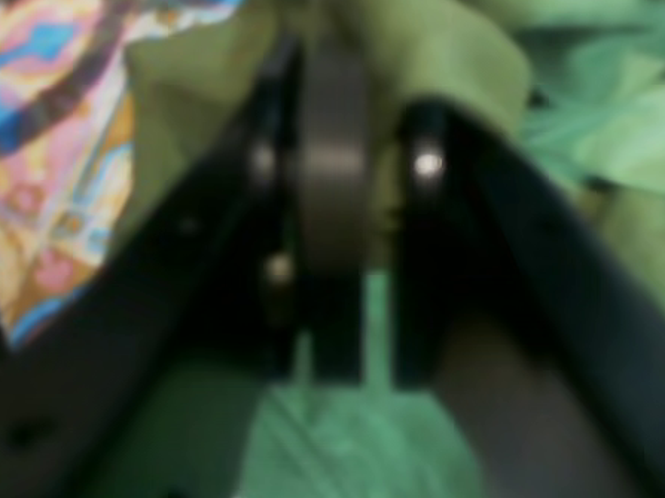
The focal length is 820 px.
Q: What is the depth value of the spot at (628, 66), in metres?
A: Close to 0.227 metres.
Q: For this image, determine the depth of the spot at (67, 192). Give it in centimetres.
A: 26.7 centimetres from the camera.
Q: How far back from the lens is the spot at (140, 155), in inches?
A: 10.2 inches, roughly.
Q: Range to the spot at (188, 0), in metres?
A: It's 0.258 metres away.
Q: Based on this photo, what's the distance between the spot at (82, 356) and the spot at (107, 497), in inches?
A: Looks like 0.5 inches.
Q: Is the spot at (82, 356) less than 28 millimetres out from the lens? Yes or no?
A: No
